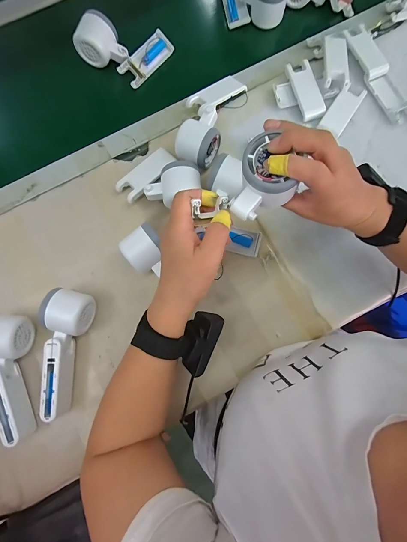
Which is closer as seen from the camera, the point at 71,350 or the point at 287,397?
the point at 287,397

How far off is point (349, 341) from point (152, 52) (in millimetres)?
533

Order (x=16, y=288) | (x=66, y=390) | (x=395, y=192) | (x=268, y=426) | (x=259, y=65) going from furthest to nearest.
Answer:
(x=259, y=65) → (x=16, y=288) → (x=66, y=390) → (x=395, y=192) → (x=268, y=426)

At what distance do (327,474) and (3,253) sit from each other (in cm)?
49.3

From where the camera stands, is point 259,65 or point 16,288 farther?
point 259,65

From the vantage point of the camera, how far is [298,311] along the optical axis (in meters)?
0.404

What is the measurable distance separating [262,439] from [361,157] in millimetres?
431

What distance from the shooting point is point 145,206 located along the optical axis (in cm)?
43.6

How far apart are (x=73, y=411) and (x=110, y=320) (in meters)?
0.134

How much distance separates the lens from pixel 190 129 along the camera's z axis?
404 mm

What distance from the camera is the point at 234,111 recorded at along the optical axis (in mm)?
448

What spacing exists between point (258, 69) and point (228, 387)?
542 mm

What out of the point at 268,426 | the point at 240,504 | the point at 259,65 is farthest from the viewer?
the point at 259,65

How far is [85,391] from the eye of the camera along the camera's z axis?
0.387 meters

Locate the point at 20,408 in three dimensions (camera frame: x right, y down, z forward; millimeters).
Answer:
(-250, 188, 371)

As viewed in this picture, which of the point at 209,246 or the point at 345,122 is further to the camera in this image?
the point at 345,122

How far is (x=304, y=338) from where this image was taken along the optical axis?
395 millimetres

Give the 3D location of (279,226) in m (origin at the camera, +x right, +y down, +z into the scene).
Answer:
(0.117, -0.069, 0.419)

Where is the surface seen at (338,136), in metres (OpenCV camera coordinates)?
(0.215, -0.215, 0.432)

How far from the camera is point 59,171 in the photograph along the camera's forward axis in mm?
441

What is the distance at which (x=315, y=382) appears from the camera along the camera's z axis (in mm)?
252

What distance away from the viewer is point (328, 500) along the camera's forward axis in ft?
0.562

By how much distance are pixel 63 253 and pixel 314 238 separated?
396 mm
